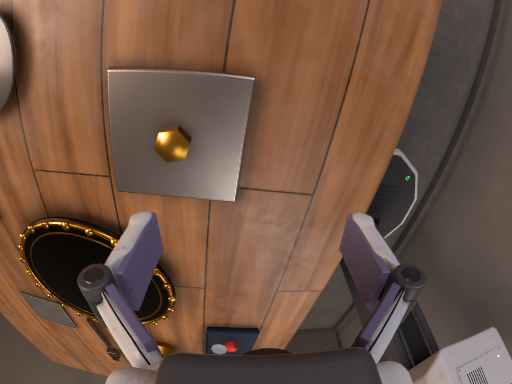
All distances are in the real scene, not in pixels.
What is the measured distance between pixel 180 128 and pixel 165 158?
0.03 metres

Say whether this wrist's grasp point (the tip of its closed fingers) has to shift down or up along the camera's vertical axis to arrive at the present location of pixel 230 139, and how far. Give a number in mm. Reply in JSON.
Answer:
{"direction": "up", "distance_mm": 71}

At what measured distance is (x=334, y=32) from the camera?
0.21 metres

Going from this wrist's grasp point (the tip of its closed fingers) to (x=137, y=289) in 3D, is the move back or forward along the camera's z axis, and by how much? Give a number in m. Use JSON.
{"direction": "back", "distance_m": 0.036}

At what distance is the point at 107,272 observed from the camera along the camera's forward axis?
3.40 inches

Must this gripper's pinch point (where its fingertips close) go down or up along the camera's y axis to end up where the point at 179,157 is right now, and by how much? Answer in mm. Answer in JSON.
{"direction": "up", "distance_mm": 53}

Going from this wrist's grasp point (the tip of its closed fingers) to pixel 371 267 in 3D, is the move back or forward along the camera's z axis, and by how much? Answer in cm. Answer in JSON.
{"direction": "back", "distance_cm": 3.4}

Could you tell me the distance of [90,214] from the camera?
0.999ft

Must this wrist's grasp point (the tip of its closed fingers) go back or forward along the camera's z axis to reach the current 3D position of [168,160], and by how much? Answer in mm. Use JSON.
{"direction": "forward", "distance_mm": 107}

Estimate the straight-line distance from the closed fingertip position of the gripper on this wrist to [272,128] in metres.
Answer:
0.15

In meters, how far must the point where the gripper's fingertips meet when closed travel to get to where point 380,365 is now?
0.09

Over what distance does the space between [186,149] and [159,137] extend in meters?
0.03

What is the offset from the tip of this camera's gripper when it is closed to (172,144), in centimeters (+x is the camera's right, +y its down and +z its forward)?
(-7.3, -6.4, 9.4)

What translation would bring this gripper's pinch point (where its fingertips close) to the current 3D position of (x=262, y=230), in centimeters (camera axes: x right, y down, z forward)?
(1.0, 2.9, 20.6)

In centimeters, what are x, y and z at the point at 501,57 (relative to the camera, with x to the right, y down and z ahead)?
(121.2, -66.4, 78.8)

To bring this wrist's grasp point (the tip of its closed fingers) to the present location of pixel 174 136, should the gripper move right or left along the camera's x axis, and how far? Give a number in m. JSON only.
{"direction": "left", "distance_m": 0.071}

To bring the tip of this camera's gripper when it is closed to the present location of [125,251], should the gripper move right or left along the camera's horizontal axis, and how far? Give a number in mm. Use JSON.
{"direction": "left", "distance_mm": 52}

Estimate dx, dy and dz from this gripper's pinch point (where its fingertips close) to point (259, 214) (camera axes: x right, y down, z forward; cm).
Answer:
(0.6, 0.7, 18.9)

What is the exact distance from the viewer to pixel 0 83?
0.17 metres

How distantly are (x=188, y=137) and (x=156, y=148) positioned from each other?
3.2 centimetres
